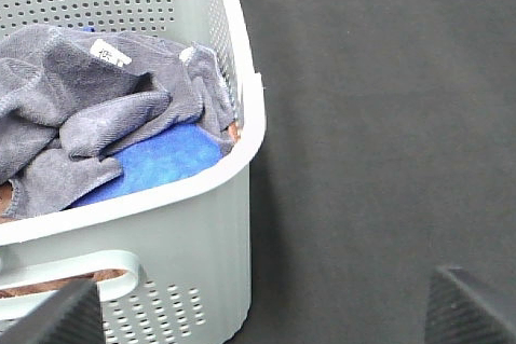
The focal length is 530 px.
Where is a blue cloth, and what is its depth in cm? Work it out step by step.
Position in the image: (182, 151)
Edge pixels: (82, 196), (210, 138)
Size in the image = √((210 - 82)² + (196 - 138)²) = 141 px
Actual size ≈ 10.6 cm
Distance = focal length × actual size / size in the image = 530 × 10.6 / 141 = 39.8 cm
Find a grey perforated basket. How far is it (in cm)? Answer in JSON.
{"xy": [178, 235], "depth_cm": 24.6}
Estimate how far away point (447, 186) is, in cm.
46.2
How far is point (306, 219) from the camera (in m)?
0.440
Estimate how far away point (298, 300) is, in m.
0.392
